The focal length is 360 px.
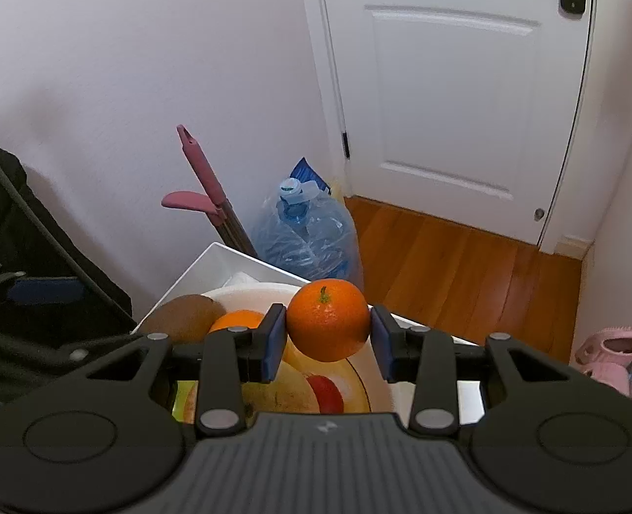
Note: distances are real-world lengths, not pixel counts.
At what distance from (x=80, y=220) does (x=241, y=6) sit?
2.109ft

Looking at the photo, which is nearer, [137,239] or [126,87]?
[126,87]

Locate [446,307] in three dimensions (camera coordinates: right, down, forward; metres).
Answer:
(0.420, 0.170, 1.133)

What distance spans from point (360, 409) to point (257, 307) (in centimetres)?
10.5

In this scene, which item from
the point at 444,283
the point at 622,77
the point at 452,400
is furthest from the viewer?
the point at 444,283

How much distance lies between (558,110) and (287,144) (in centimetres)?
83.2

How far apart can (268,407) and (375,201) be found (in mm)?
1373

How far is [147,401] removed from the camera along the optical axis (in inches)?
2.40

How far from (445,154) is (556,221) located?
453 millimetres

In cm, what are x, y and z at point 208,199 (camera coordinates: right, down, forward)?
(-14.8, -7.8, 48.4)

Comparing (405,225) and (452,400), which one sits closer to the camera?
(452,400)

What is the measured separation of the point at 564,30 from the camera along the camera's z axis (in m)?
0.610

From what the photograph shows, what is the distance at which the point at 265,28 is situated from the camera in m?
0.850

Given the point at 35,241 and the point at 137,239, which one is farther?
the point at 137,239

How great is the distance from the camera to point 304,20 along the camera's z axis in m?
0.960

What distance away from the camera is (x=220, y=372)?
7.7cm

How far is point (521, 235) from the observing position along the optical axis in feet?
3.882

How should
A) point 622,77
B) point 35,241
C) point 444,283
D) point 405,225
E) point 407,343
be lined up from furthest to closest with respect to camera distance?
point 405,225 > point 444,283 > point 622,77 > point 35,241 > point 407,343

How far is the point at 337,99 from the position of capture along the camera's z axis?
1.172m

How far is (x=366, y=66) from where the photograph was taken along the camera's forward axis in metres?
1.020

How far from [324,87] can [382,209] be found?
0.543 metres

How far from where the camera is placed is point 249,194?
105.2 centimetres

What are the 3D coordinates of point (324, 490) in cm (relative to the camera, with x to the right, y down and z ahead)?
(0.1, 3.3, 4.4)
